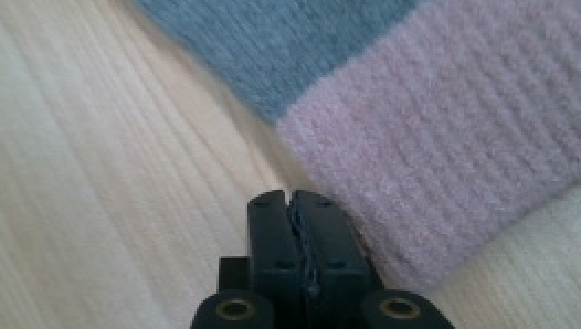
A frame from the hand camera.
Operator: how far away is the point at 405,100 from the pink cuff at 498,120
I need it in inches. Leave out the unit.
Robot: 0.8
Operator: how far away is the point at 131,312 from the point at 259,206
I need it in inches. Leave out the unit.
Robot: 2.2
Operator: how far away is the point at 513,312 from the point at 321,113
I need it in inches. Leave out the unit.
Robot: 2.6
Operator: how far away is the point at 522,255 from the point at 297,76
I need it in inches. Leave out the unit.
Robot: 2.7
